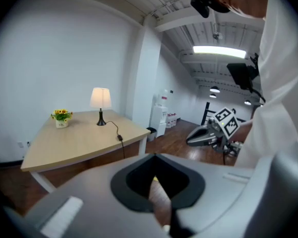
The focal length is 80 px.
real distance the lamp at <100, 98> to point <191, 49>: 11 feet
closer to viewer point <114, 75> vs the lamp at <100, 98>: The lamp at <100, 98>
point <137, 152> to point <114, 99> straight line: 4 feet
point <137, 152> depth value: 5 feet
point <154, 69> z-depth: 5 feet
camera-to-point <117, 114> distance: 4 feet
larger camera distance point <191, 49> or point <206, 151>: Point <191, 49>
